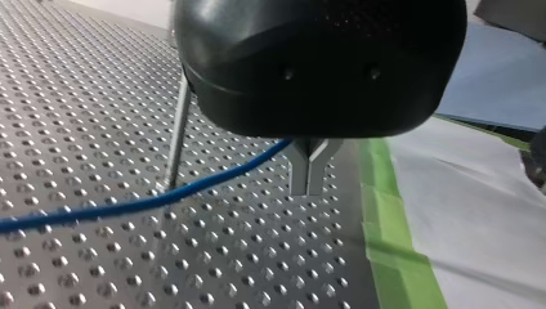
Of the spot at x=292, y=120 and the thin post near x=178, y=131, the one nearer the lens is the spot at x=292, y=120.
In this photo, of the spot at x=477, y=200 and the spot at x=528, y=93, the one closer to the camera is the spot at x=477, y=200.
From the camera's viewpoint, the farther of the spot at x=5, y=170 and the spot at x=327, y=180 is the spot at x=327, y=180.
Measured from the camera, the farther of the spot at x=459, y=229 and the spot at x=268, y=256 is the spot at x=459, y=229.
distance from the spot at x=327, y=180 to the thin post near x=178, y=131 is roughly 15.9 centimetres
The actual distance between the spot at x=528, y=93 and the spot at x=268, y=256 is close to 78.9 centimetres.
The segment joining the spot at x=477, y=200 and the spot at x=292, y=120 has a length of 42.2 centimetres.
